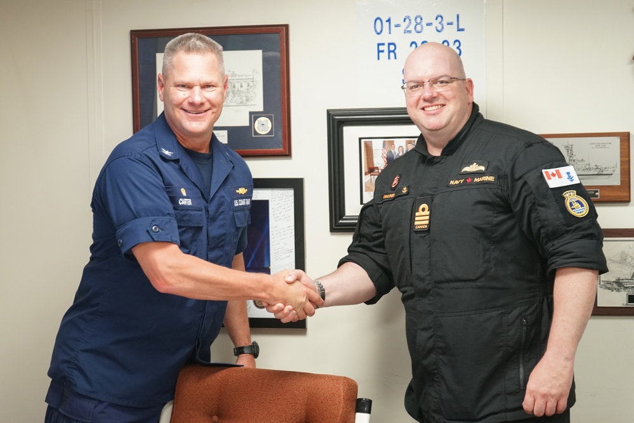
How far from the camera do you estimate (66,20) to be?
2.39 m

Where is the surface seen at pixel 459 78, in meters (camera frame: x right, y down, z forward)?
(0.48, -0.45, 1.90)

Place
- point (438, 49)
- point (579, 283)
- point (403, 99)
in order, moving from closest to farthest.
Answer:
point (579, 283)
point (438, 49)
point (403, 99)

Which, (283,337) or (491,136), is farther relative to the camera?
(283,337)

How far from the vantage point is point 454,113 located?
186 centimetres

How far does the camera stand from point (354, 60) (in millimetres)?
2279

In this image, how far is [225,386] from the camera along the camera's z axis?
1.73 m

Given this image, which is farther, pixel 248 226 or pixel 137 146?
pixel 248 226

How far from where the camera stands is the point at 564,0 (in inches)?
86.5

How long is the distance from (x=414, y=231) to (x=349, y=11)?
1.01 meters

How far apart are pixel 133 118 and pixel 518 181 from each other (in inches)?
61.7

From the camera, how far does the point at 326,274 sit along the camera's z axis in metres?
2.32

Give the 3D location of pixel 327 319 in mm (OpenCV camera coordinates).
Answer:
(44, 452, 2328)

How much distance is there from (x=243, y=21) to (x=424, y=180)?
1055 millimetres

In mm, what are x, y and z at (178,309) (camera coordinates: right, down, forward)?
(-442, 314, 1780)

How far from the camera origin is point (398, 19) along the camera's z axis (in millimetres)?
2262

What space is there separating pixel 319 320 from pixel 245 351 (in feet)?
1.14

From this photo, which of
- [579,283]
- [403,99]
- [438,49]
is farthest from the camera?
[403,99]

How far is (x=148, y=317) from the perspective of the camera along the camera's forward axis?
177 cm

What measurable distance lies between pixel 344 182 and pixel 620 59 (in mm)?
1178

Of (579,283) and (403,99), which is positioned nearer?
(579,283)

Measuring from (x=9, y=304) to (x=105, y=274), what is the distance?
95 centimetres

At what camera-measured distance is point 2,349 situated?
2.43 metres
